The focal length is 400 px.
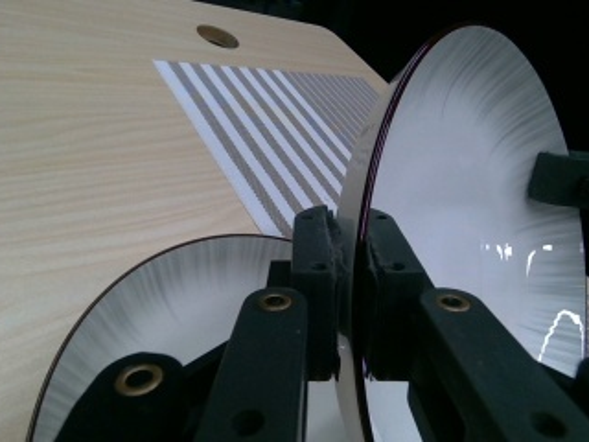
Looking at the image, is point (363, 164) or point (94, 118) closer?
point (363, 164)

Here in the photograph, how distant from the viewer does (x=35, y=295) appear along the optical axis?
0.629ft

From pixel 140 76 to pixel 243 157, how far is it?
11.7cm

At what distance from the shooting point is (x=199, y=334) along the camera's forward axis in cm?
20.3

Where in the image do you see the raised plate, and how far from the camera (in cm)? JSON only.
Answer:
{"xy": [470, 194], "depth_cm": 18.1}

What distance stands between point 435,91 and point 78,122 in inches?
9.49

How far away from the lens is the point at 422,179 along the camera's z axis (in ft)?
0.542

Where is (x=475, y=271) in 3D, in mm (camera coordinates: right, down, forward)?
(85, 24, 184)

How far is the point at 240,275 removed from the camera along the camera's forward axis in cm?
21.5

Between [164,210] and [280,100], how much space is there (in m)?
0.211

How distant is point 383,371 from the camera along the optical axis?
0.078m

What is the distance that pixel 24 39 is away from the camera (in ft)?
1.037

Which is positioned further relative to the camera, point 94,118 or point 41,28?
point 41,28

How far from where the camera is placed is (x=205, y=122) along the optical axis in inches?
13.30

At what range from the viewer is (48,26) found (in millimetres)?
341

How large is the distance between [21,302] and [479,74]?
225 millimetres

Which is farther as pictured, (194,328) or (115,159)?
(115,159)

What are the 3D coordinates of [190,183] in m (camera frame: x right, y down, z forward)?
(-0.073, -0.027, 0.284)
